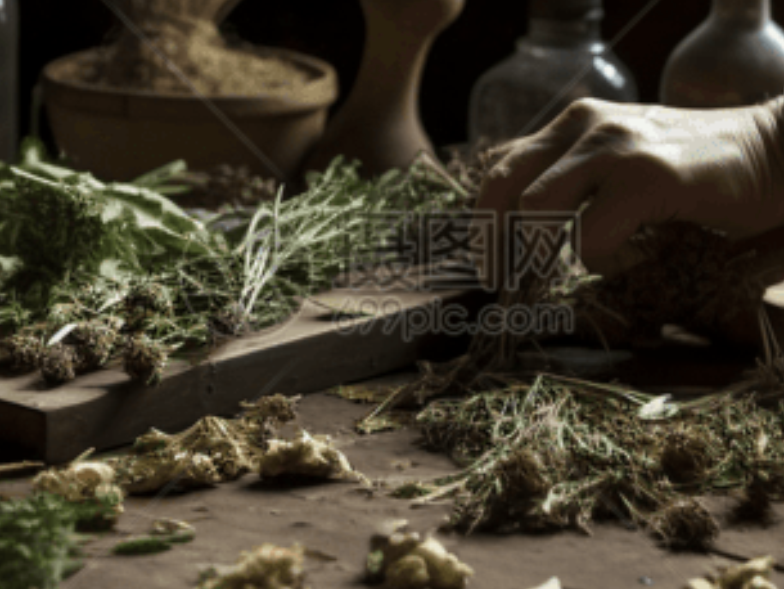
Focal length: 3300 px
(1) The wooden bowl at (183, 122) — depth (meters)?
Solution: 1.52 metres
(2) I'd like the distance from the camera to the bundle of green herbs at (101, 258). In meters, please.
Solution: 1.39 metres
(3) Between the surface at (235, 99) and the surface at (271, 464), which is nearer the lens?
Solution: the surface at (271, 464)
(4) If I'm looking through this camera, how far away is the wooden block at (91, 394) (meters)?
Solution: 1.29 metres
